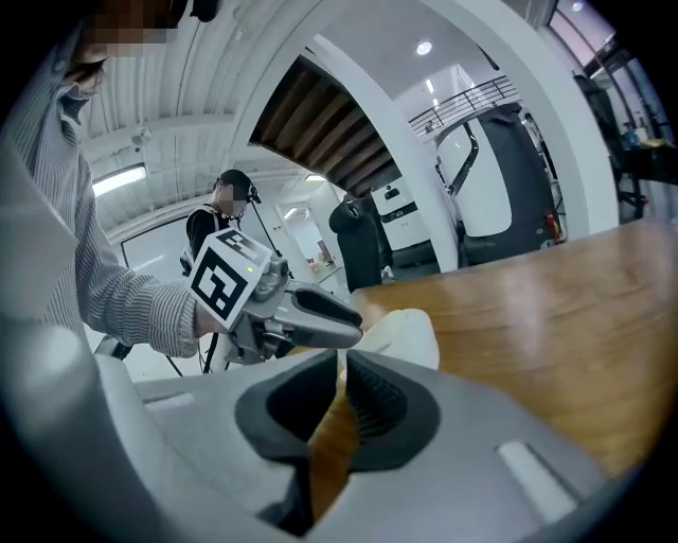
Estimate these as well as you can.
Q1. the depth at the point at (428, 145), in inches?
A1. 159.5 inches.

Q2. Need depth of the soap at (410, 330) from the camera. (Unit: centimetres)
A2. 17.5 centimetres.

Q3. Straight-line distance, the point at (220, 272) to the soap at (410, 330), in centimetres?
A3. 21.3 centimetres.

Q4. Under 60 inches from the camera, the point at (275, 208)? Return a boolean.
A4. False

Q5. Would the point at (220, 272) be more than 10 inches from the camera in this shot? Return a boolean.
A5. False

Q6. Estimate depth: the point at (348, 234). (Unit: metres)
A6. 0.961 metres.

